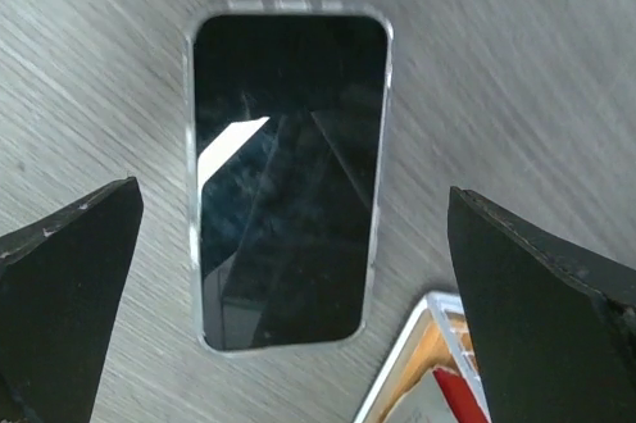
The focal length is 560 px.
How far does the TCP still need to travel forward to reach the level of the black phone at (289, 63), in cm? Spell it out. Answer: six centimetres
